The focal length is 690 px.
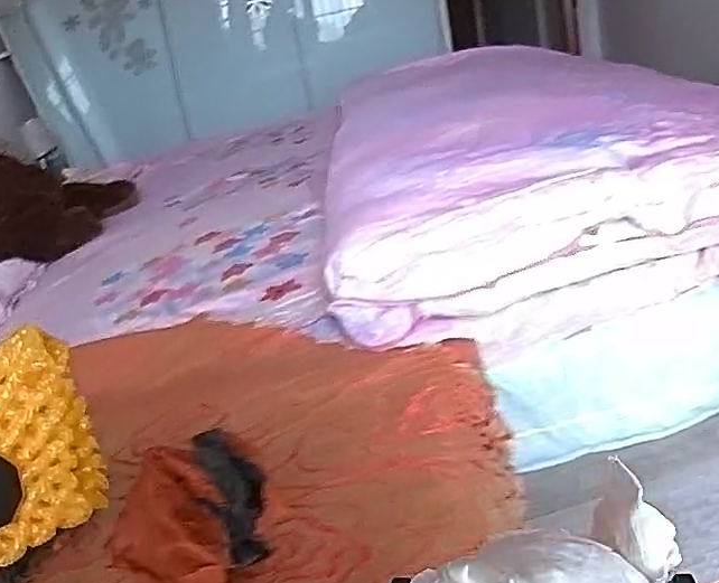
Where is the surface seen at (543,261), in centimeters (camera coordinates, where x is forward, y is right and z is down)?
(75.6, 20.4, -3.6)

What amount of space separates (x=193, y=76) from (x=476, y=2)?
189.2 cm

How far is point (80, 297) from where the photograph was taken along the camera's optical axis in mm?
1221

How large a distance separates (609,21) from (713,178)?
3.629m

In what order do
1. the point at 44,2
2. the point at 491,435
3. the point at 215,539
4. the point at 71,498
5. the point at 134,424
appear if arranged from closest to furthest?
the point at 71,498, the point at 215,539, the point at 491,435, the point at 134,424, the point at 44,2

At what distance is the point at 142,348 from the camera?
0.588 m

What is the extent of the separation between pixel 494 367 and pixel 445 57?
5.577ft

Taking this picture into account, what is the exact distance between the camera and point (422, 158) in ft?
3.029

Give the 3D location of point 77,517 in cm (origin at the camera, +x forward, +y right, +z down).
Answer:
(16.0, -7.5, 5.2)

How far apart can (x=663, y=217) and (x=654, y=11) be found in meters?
3.132

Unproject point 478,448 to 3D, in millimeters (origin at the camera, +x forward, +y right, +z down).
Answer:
(357, 63, 83)

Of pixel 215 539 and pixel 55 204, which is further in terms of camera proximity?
pixel 55 204

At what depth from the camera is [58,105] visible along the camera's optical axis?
3553 mm

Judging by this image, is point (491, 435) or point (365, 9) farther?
point (365, 9)

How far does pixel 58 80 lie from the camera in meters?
3.495

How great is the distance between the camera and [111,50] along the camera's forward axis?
3488 millimetres

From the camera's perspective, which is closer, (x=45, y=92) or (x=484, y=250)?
(x=484, y=250)

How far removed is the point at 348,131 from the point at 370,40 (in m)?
2.525

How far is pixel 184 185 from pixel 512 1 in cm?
290.2

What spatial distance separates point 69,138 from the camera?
3.626 metres

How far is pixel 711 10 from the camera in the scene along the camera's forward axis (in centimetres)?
270.7

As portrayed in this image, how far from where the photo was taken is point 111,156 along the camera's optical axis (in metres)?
3.706

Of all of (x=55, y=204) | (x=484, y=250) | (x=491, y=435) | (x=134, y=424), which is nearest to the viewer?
(x=491, y=435)
